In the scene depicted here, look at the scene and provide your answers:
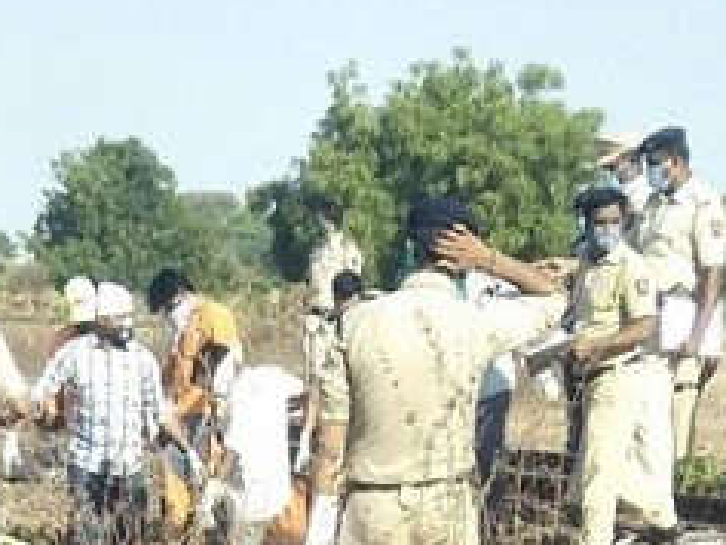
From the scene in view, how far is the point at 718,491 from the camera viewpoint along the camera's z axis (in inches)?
496

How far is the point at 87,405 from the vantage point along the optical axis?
9960 millimetres

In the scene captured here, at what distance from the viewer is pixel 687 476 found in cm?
1247

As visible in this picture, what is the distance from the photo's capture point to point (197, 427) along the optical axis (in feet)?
35.9

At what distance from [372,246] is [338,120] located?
5.68 m

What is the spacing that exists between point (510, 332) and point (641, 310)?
2.87m

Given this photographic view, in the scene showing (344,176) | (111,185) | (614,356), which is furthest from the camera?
(111,185)

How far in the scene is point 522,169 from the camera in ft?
169

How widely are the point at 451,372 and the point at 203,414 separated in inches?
174

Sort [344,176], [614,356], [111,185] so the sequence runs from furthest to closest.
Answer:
[111,185] → [344,176] → [614,356]

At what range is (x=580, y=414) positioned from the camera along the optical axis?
33.4 ft

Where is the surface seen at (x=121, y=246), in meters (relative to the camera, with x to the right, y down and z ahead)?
(-8.21, -0.88, 69.99)

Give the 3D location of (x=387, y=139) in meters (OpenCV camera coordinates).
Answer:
(0.62, -3.39, 52.54)

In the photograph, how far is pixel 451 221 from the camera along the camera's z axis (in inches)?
265

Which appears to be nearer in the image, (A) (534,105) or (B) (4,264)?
(A) (534,105)

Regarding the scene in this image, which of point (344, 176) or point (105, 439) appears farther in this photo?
point (344, 176)

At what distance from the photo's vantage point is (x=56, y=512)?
12.0 metres

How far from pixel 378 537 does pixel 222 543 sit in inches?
32.8

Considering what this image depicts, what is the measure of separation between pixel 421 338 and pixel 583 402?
3.34m

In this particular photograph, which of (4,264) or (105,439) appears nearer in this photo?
(105,439)

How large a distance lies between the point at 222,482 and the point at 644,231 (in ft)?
9.73

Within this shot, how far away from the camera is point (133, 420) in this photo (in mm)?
10005

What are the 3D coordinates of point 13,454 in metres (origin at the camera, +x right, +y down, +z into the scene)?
(-1.90, 0.99, 11.26)
